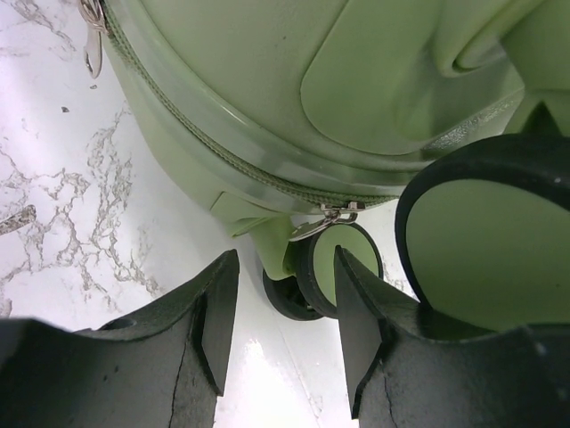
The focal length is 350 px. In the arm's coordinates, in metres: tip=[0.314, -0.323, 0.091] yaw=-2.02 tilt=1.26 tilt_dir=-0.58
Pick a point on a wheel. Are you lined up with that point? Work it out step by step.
Wheel: at (315, 262)
Spot straight below the gripper: (286, 258)
Error right in the picture ≈ 0.025 m
Error up in the picture ≈ 0.004 m
Picture right, in the arm's axes = (cos(yaw), sin(yaw)) = (cos(-2.02), sin(-2.02)) = (-0.434, -0.901)
Picture up, in the arm's axes = (-sin(yaw), cos(yaw)) = (0.901, -0.434)
Move = error right * picture right + error up * picture up = 0.025 * (-0.434, -0.901) + 0.004 * (0.901, -0.434) = (-0.007, -0.024) m
New position = tip + move = (0.314, -0.323) + (-0.007, -0.024) = (0.307, -0.347) m
Length of the move = sqrt((-0.007)^2 + (-0.024)^2) = 0.025 m
Lined up (within 0.02 m)? 0.025 >= 0.02, so no
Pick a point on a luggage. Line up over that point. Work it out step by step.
Luggage: at (280, 109)
Spot straight below the gripper: (286, 258)
Error right in the picture ≈ -0.028 m
Error up in the picture ≈ 0.019 m
Picture right, in the arm's axes = (cos(yaw), sin(yaw)) = (cos(-2.02), sin(-2.02)) = (-0.434, -0.901)
Picture up, in the arm's axes = (-sin(yaw), cos(yaw)) = (0.901, -0.434)
Move = error right * picture right + error up * picture up = -0.028 * (-0.434, -0.901) + 0.019 * (0.901, -0.434) = (0.029, 0.017) m
New position = tip + move = (0.314, -0.323) + (0.029, 0.017) = (0.343, -0.306) m
Length of the move = sqrt(0.029^2 + 0.017^2) = 0.034 m
Already lined up (within 0.02 m)? 0.034 >= 0.02, so no
